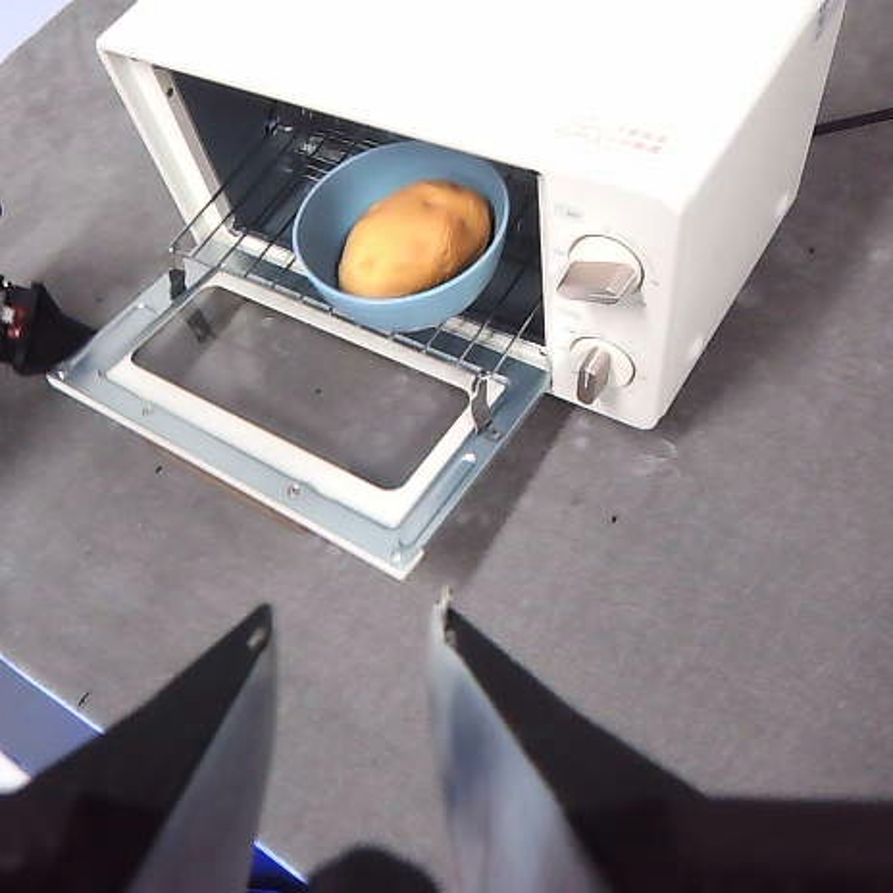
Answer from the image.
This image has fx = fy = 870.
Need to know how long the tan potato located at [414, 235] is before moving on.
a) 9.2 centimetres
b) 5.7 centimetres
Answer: a
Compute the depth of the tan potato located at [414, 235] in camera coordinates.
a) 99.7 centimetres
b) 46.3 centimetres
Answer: b
